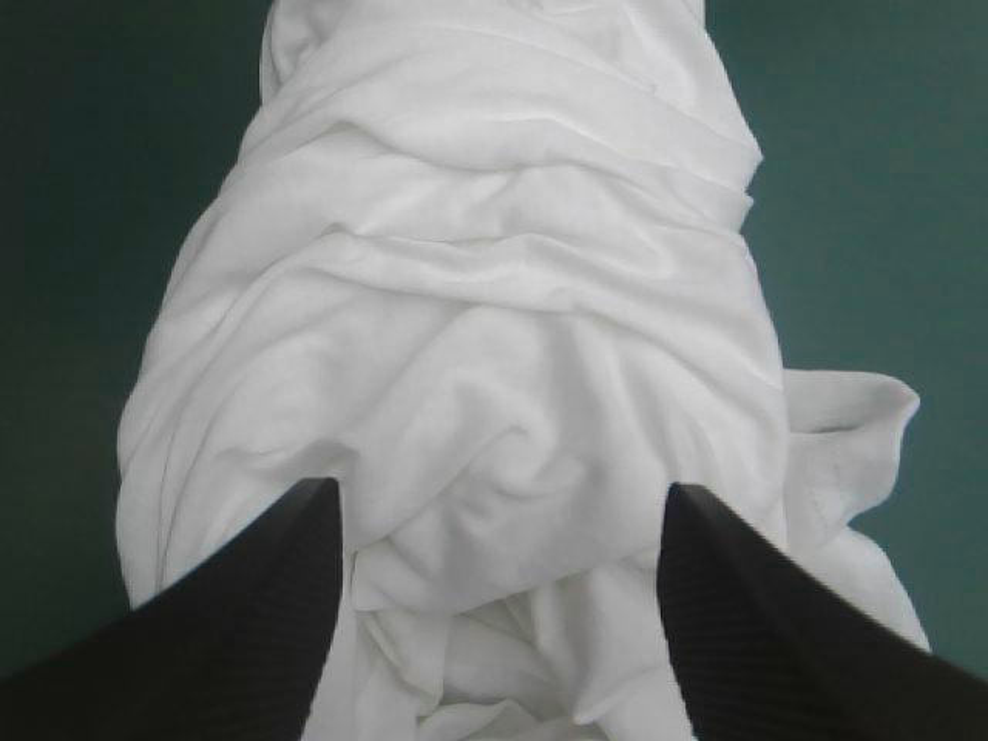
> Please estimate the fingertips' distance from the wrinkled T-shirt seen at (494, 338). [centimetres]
8 cm
